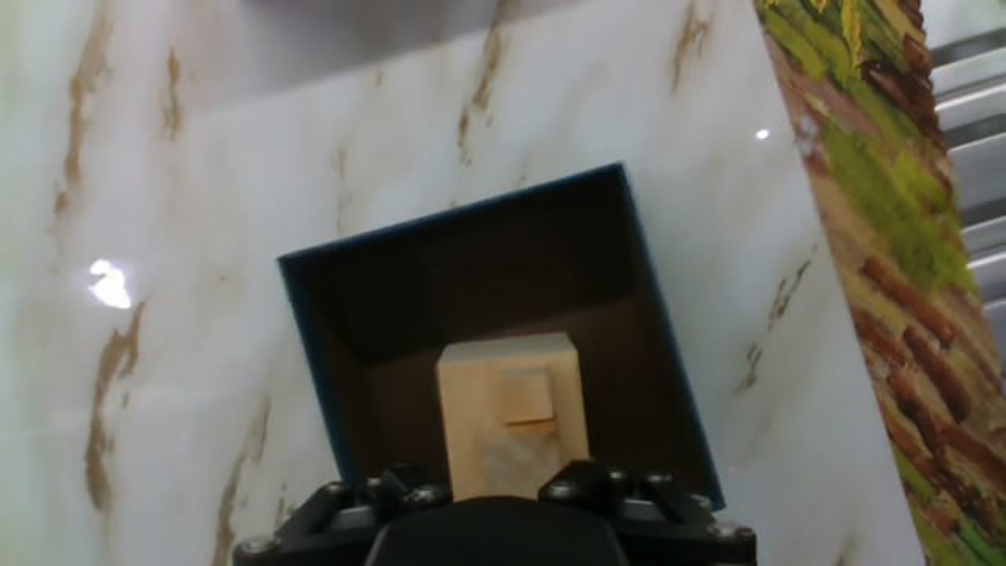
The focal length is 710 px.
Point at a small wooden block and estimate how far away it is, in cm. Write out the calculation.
Location: (525, 387)
Endpoints: (523, 370), (527, 421)
Apparent span = √((527 − 523)² + (421 − 370)²) = 51 px
Physical span ≈ 2.0 cm
Depth = focal length × physical span ÷ apparent span = 710 × 2.0 ÷ 51 = 27.8 cm
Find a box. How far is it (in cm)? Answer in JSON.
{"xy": [522, 264], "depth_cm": 35.2}
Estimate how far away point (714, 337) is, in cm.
35.4
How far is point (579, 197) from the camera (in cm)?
34.0
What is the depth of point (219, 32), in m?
0.352
